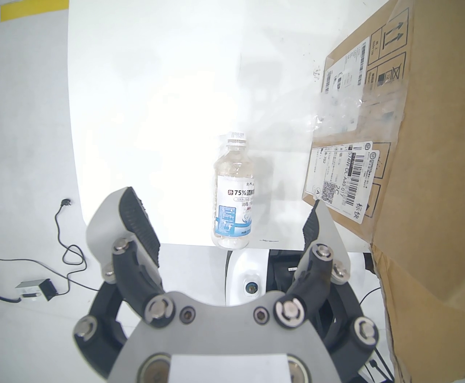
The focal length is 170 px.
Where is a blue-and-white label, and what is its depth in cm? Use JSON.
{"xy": [234, 193], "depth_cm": 25.0}
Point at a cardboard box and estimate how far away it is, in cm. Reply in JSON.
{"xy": [412, 225], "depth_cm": 11.9}
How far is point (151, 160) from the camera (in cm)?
29.9
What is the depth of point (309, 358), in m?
0.05
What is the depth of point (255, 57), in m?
0.26
